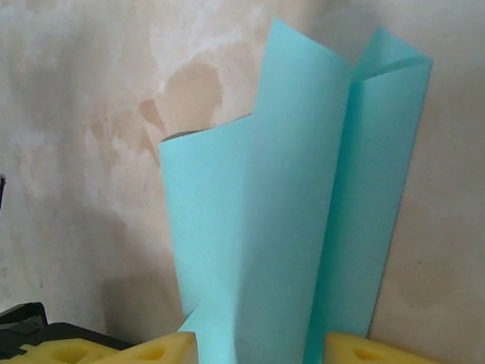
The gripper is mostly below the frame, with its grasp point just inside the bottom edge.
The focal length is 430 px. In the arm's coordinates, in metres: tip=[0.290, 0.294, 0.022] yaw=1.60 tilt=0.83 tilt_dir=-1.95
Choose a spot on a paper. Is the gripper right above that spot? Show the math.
Paper: pixel (282, 195)
Where the gripper would land: (262, 353)
Offset right in the image ≈ 0.006 m
Offset up in the image ≈ 0.036 m
Image right, in the arm's axes = (cos(yaw), sin(yaw)) = (cos(1.60), sin(1.60)) = (-0.029, 1.000)
Image up, in the arm's axes = (-sin(yaw), cos(yaw)) = (-1.000, -0.029)
Move = offset right · image right + offset up · image up = 0.006 · (-0.029, 1.000) + 0.036 · (-1.000, -0.029) = (-0.036, 0.005) m
Target = tip + move = (0.290, 0.294) + (-0.036, 0.005) = (0.254, 0.299) m
Length of the move = √((-0.036)² + 0.005²) = 0.036 m
Lined up (within 0.02 m)? 0.036 ≥ 0.02, so no
